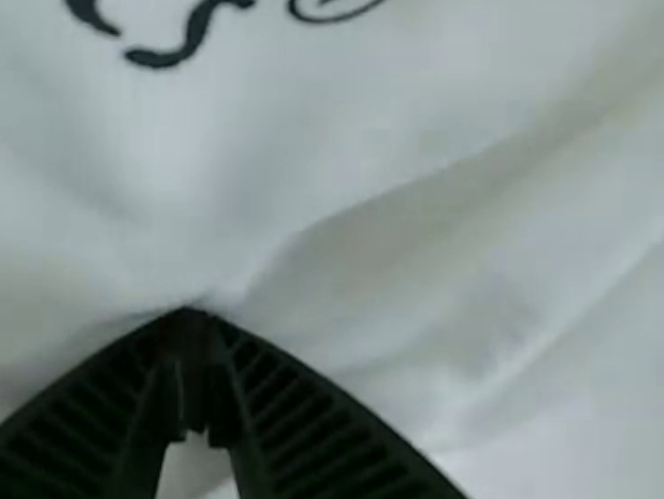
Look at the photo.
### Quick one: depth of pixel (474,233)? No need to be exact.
16 cm.

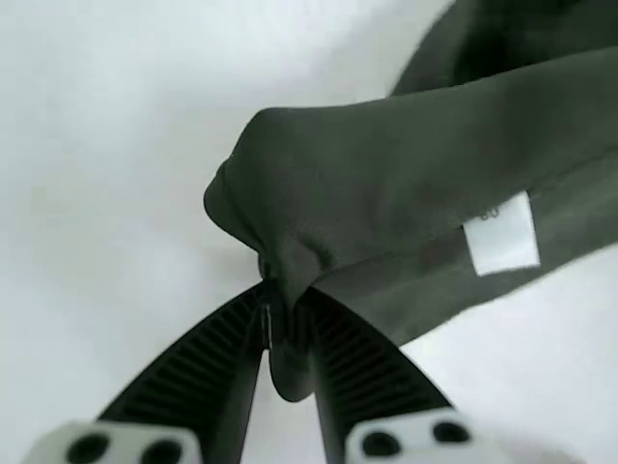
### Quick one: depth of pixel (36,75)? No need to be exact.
27 cm.

